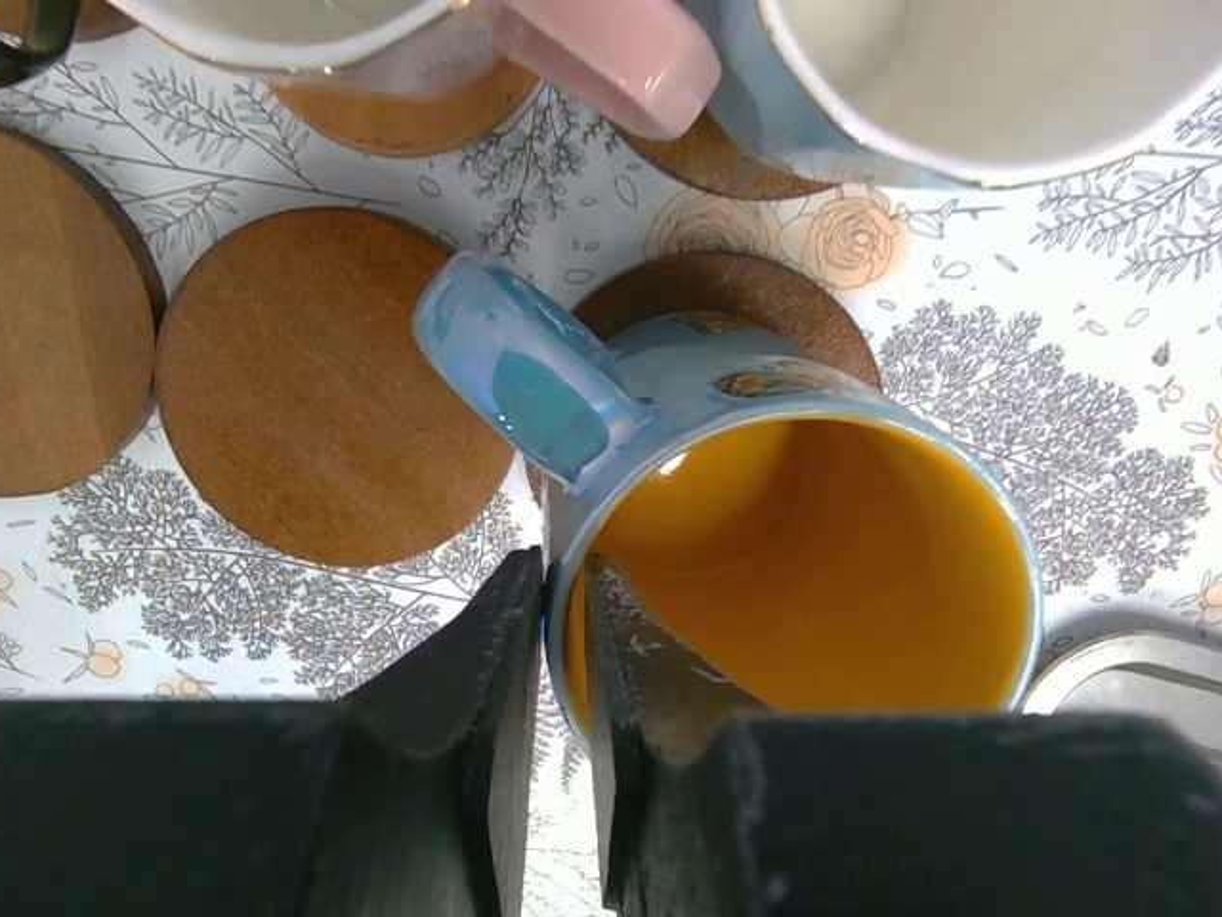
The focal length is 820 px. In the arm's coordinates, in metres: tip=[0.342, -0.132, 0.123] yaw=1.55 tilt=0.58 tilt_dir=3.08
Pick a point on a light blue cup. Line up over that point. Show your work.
Light blue cup: pixel (600, 405)
Spot straight below the gripper: (561, 570)
Offset right in the image: about 0.006 m
Offset up in the image: about 0.032 m
Image right, in the arm's axes = (cos(yaw), sin(yaw)) = (cos(1.55), sin(1.55)) = (0.021, 1.000)
Image up, in the arm's axes = (-sin(yaw), cos(yaw)) = (-1.000, 0.021)
Move = offset right * image right + offset up * image up = 0.006 * (0.021, 1.000) + 0.032 * (-1.000, 0.021) = (-0.032, 0.007) m
Target = tip + move = (0.342, -0.132) + (-0.032, 0.007) = (0.310, -0.125) m
Distance to move = sqrt((-0.032)^2 + 0.007^2) = 0.033 m
Lined up to begin with (within 0.02 m)? 0.033 >= 0.02, so no
